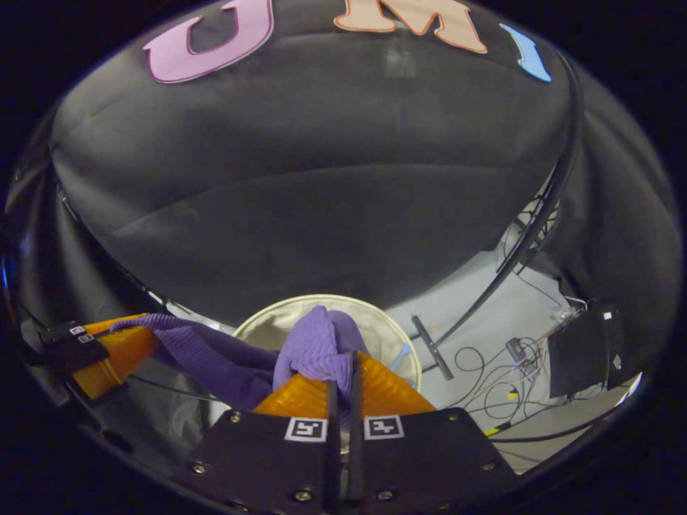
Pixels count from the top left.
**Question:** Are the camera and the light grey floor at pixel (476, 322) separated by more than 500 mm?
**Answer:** Yes.

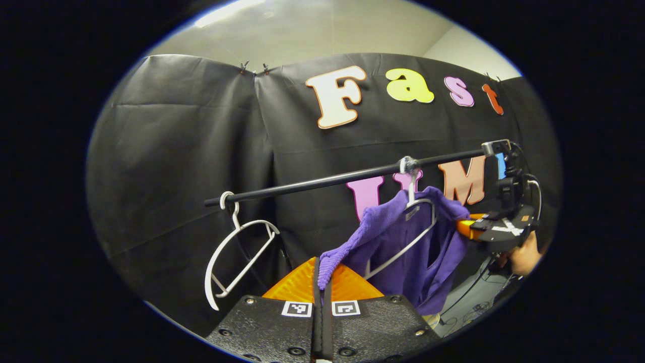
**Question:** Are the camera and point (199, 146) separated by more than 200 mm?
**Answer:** Yes.

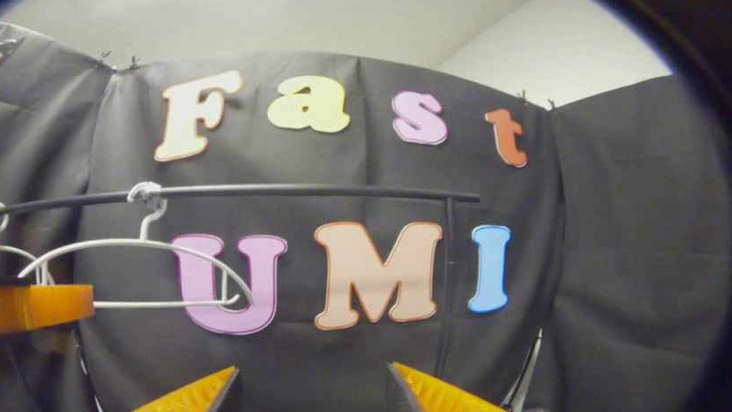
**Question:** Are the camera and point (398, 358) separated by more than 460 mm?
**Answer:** Yes.

